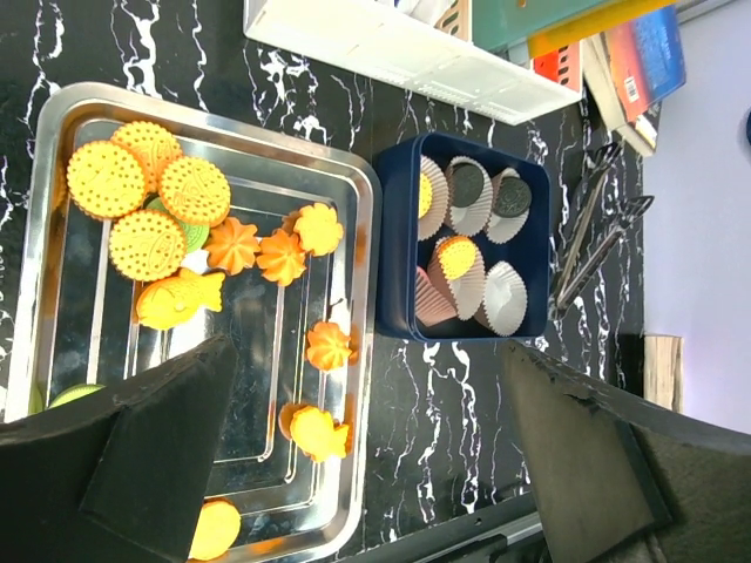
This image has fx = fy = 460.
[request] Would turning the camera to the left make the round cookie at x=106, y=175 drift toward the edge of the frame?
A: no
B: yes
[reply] A
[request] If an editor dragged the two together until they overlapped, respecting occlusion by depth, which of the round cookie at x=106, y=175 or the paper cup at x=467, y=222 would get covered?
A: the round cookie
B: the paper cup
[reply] B
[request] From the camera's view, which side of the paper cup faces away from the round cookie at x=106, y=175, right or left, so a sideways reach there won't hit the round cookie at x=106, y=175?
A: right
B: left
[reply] A
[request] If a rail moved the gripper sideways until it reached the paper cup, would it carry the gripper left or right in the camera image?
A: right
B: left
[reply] A
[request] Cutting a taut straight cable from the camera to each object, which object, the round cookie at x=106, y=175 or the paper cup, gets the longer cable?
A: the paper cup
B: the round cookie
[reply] A
